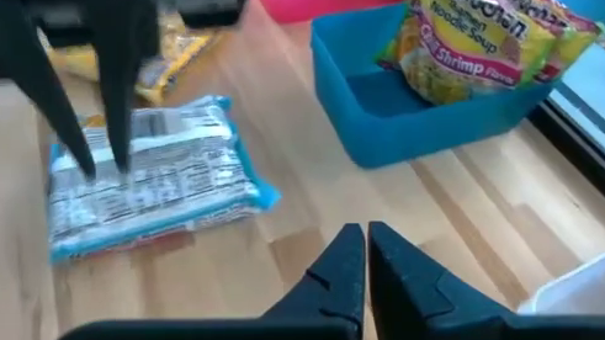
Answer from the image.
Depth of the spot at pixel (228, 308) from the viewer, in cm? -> 25.6 cm.
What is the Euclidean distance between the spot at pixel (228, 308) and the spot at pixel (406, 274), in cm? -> 20.7 cm.
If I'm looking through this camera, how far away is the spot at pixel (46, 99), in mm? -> 177 mm.
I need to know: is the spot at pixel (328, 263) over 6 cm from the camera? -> Yes.
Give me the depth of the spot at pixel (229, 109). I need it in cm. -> 35.2 cm.
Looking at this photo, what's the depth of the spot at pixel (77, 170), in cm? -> 27.6 cm.
